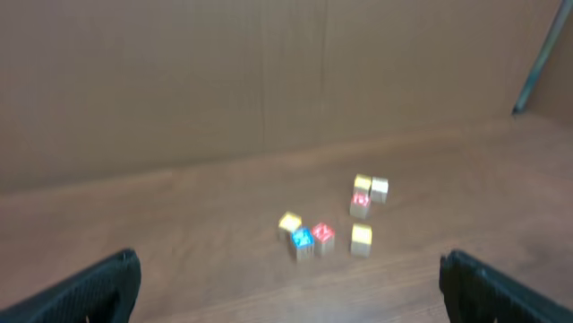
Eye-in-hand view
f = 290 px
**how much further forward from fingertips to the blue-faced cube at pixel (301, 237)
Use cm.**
29.1 cm.

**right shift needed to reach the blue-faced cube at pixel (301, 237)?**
Yes

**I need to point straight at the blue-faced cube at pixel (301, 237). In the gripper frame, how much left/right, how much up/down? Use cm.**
Right: 2.2 cm and down: 23.7 cm.

